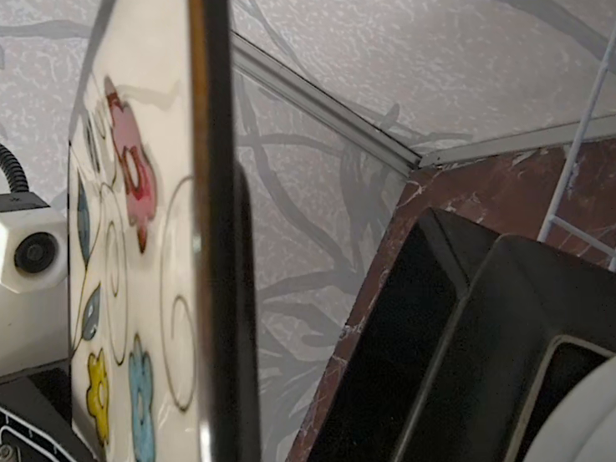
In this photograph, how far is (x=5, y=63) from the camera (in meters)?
0.702

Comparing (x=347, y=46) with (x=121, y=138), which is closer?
(x=121, y=138)

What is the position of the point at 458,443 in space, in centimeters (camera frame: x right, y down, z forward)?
(6.0, 8.2, 25.4)

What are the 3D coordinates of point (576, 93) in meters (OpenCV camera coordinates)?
(0.261, -0.130, 0.601)

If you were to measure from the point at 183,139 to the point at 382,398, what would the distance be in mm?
252

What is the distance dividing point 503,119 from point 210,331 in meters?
0.690

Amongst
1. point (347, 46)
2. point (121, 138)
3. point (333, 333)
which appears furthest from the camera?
point (333, 333)

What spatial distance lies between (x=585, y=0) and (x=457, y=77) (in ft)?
0.628

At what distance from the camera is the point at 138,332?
12.5 centimetres

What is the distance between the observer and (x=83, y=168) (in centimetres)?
19.6

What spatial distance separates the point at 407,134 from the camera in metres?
0.861

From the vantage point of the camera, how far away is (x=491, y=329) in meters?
0.264

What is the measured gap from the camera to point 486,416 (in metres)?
0.253

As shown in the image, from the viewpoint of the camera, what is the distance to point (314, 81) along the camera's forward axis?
2.710 ft

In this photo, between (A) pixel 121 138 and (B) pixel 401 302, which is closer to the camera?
(A) pixel 121 138

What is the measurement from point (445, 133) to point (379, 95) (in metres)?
0.104

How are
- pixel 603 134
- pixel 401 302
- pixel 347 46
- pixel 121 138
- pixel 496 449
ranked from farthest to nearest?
1. pixel 347 46
2. pixel 603 134
3. pixel 401 302
4. pixel 496 449
5. pixel 121 138

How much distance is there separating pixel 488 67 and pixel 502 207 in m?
0.142

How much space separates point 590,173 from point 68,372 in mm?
494

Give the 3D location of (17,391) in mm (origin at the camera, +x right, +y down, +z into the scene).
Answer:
(-127, 65, 234)

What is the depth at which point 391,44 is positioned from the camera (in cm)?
66.0

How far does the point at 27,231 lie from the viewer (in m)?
0.237
